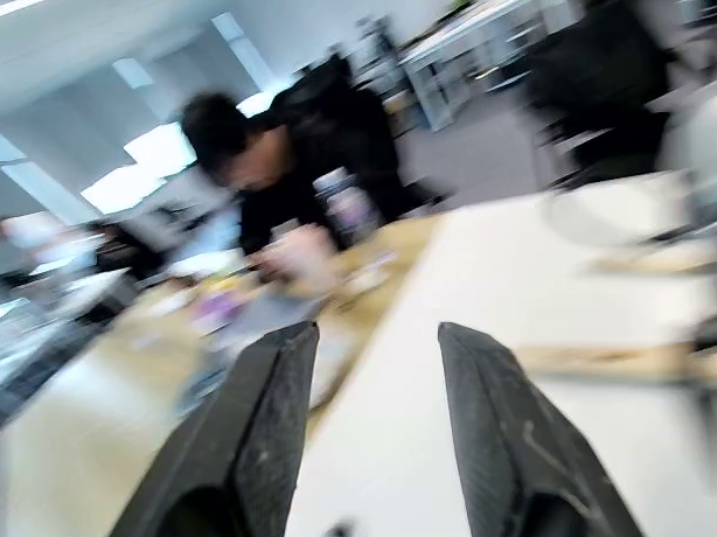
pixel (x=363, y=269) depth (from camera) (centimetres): 76.0
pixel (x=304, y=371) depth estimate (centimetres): 8.6
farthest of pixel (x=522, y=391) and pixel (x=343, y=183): pixel (x=343, y=183)
